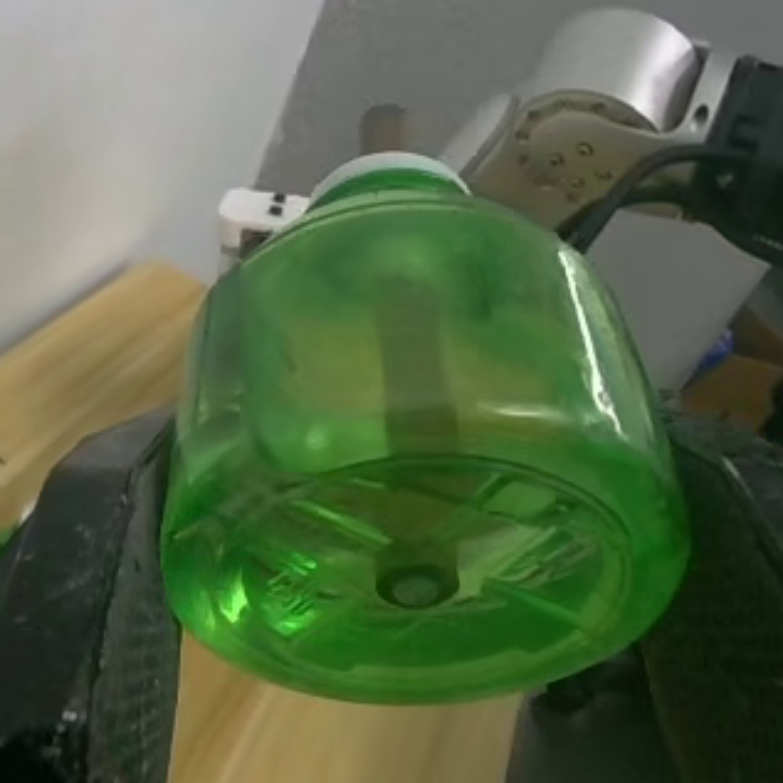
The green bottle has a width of 42 millimeters.
